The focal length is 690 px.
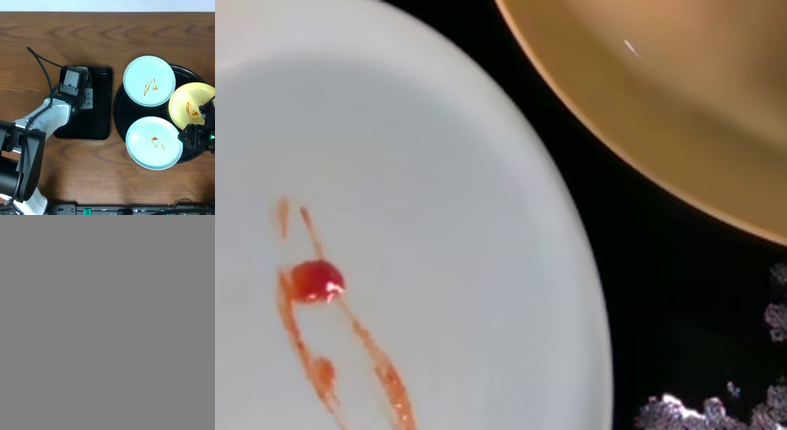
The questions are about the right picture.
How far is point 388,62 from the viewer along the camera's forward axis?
164 millimetres

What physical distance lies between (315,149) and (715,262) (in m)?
0.10

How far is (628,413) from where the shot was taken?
6.45 inches

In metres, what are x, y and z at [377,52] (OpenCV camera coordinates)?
(-0.028, -0.037, 0.164)

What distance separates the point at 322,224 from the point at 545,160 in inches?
2.68

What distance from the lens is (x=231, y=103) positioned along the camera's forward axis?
0.19m

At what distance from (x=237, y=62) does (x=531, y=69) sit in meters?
0.08

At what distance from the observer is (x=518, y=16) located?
0.468 ft

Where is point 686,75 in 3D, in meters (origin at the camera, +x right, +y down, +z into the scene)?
(0.038, -0.028, 0.142)

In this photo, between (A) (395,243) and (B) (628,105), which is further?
(A) (395,243)

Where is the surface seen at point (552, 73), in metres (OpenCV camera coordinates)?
(0.010, -0.028, 0.139)

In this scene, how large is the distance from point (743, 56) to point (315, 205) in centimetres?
10.8

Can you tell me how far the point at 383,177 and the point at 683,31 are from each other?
77 millimetres

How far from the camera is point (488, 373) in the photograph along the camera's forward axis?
163 mm

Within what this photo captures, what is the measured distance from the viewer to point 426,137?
0.16m

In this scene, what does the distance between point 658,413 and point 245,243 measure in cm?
11.8

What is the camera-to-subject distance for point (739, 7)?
13.7 cm

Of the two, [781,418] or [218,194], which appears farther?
[218,194]

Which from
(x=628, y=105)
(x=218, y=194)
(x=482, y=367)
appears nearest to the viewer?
(x=628, y=105)

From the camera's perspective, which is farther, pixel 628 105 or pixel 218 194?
pixel 218 194

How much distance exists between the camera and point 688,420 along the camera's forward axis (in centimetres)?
15.7

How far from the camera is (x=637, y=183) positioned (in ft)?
0.51

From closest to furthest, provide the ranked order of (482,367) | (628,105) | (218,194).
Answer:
(628,105) < (482,367) < (218,194)
